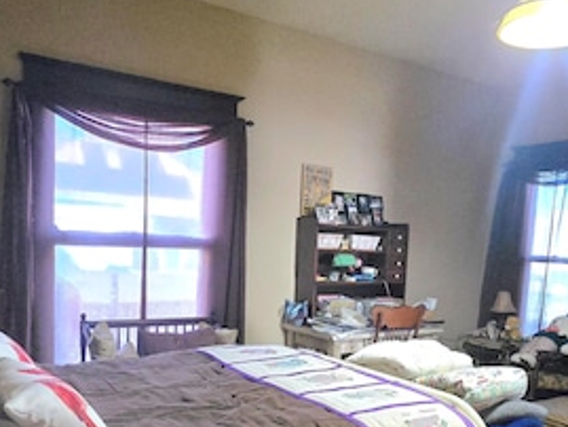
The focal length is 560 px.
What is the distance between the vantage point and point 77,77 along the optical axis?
11.5ft

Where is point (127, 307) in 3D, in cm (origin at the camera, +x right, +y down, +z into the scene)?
(-102, 64, 368)

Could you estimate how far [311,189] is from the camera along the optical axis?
439 cm

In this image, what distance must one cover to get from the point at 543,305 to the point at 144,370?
4104 mm

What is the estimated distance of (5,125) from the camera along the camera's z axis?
335cm

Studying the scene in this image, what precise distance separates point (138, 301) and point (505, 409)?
2.47 metres

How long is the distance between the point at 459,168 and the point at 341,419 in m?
4.05

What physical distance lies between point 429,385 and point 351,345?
1.81 metres

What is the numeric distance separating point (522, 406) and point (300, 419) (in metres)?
1.02

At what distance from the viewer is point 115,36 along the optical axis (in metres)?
3.66

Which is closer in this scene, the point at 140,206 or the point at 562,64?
the point at 140,206

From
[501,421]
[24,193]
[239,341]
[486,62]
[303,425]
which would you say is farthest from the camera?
[486,62]

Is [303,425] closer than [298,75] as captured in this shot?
Yes

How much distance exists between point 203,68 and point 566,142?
3.23 m

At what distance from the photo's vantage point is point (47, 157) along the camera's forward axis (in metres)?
3.44

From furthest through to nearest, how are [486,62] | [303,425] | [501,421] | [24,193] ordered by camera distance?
[486,62] → [24,193] → [501,421] → [303,425]

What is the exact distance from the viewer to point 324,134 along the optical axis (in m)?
4.47

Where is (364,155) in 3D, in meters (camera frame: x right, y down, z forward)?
(0.66, -0.42, 4.68)

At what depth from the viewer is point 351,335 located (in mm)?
3849

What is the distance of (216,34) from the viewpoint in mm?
4016

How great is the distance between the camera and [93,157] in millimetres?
3606

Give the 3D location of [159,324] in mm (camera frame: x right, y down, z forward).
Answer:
(-815, 758, 3675)

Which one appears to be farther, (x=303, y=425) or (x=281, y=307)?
(x=281, y=307)
